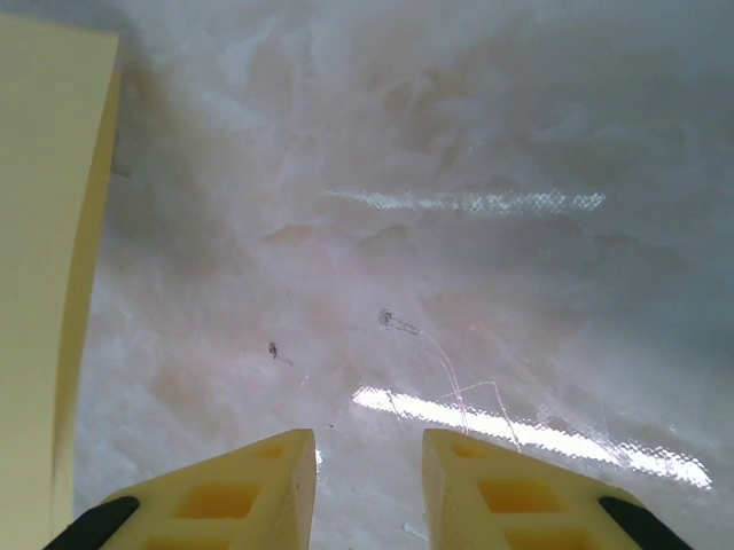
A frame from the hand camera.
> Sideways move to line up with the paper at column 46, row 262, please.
Roughly 98 mm left.
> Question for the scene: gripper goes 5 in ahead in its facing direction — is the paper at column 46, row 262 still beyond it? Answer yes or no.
No
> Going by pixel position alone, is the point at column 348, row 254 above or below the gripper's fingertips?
The point at column 348, row 254 appears above the gripper's fingertips in the image.
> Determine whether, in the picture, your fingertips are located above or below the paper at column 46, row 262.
The fingertips appear below the paper at column 46, row 262 in the picture.
